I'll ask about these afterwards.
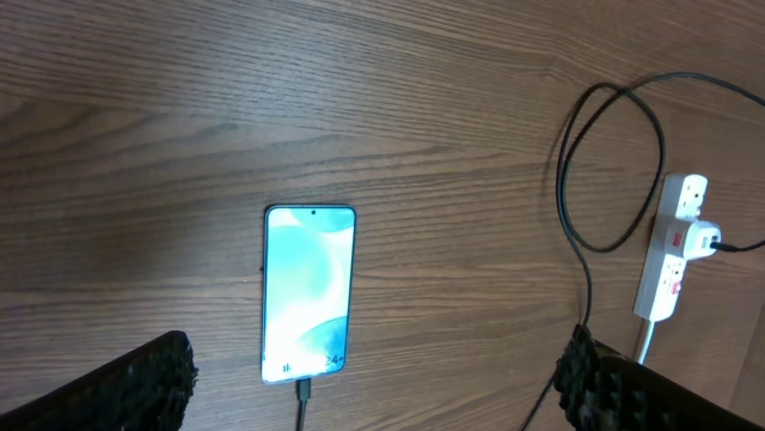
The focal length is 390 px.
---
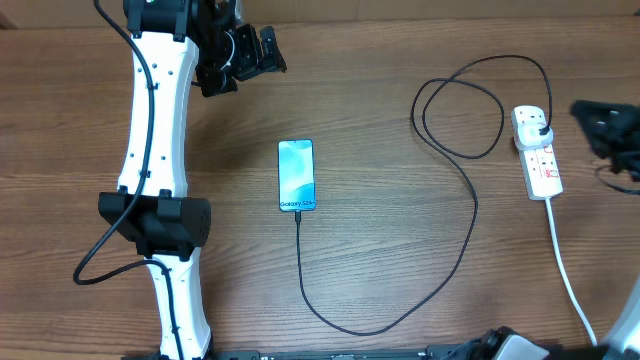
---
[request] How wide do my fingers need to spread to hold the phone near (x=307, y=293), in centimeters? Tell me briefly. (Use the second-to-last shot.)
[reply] Probably around 7.4 cm.
